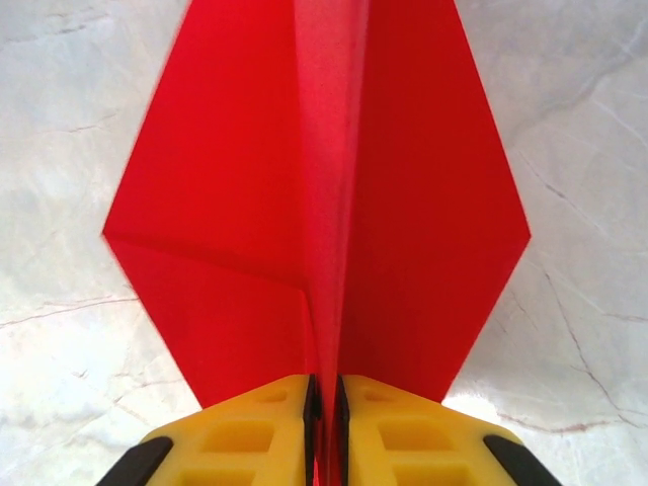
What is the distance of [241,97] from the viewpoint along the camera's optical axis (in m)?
0.105

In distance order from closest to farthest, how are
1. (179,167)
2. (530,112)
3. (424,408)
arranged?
(424,408) < (530,112) < (179,167)

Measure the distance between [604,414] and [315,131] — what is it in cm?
10.3

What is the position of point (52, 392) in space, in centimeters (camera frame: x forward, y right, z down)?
(13.6, -9.2, 5.1)

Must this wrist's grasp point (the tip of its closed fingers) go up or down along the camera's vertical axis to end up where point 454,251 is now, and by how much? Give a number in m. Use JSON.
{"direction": "up", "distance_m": 0.033}

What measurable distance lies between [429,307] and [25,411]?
14.5cm

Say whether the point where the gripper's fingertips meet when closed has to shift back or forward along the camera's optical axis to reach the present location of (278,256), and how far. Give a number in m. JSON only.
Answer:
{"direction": "forward", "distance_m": 0.019}

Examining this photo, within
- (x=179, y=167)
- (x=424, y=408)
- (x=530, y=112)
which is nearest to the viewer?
(x=424, y=408)

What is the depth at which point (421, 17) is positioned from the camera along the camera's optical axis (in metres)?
0.094

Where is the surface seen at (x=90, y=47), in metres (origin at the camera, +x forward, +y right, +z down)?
(0.112, -0.065, -0.056)

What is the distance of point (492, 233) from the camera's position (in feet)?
0.326

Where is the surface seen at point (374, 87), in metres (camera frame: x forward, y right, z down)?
(0.097, 0.013, -0.039)

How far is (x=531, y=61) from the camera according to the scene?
90 mm

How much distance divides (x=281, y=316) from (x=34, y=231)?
85mm

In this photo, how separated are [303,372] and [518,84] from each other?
9.3 cm

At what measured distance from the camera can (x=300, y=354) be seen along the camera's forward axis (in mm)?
114

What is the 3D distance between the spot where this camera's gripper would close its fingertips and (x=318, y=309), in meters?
0.024

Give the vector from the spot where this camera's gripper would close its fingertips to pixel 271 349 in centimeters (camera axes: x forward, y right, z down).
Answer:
(2.3, -1.5, -0.4)

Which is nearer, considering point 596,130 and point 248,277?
point 596,130

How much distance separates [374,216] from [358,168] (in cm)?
1.3

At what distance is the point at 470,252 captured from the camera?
101 millimetres

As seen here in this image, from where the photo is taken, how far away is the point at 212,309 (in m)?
0.118

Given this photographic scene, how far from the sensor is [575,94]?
90mm

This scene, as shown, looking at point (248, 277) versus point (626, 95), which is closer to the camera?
point (626, 95)

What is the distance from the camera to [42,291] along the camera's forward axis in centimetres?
13.0

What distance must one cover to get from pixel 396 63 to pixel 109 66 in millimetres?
80
